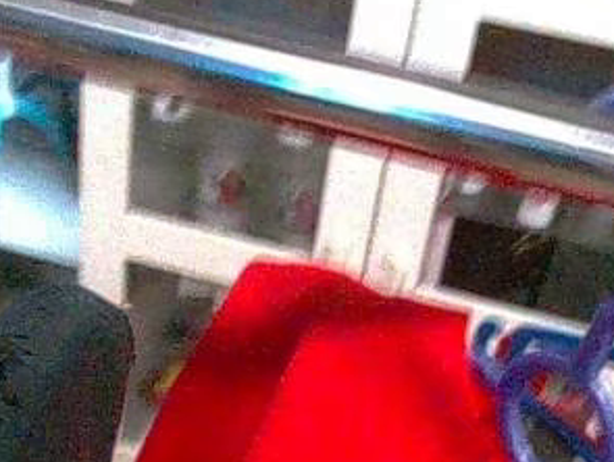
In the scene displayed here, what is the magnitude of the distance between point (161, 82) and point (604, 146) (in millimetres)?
105

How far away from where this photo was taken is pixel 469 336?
241 millimetres

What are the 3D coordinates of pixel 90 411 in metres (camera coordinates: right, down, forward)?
(-0.022, 0.018, 0.086)

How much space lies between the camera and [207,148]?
102.2 cm

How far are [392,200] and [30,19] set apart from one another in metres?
0.736

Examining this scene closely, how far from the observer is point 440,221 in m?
0.956

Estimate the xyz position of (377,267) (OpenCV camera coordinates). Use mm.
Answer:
(82, 43, 973)

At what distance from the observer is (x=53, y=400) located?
0.249 ft

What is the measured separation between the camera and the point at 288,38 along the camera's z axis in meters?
0.199

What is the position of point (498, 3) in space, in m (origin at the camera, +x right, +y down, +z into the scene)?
(0.183, -0.217, 0.808)

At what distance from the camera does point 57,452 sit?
75 mm

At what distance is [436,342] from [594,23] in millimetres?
638

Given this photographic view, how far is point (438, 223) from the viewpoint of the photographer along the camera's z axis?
95.3cm

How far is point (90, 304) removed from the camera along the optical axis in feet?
0.308

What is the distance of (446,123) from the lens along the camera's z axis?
0.182 metres
